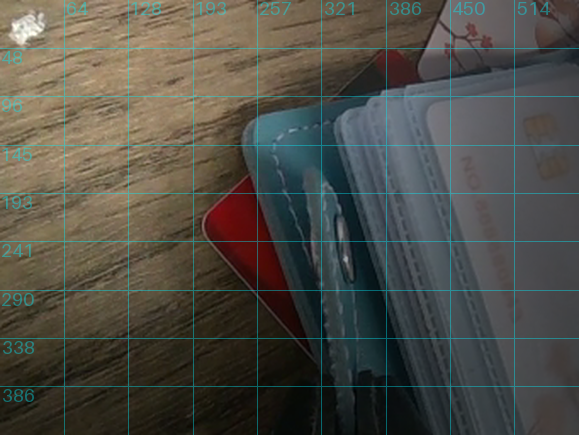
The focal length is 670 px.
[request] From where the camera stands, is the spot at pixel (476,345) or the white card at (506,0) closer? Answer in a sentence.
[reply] The spot at pixel (476,345) is nearer the lens.
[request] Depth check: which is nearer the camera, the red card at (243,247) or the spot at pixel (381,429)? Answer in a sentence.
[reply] The spot at pixel (381,429) is nearer the lens.
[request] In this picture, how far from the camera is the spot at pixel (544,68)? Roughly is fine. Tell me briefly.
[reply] Roughly 12 cm from the viewpoint.
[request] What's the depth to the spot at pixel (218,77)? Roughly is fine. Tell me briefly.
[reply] Looks like 11 cm.
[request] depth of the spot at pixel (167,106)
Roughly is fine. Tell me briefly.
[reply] 10 cm, roughly.
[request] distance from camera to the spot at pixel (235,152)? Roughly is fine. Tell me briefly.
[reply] About 10 cm from the camera.
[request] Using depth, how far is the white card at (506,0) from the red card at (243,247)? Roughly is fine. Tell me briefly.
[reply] approx 9 cm
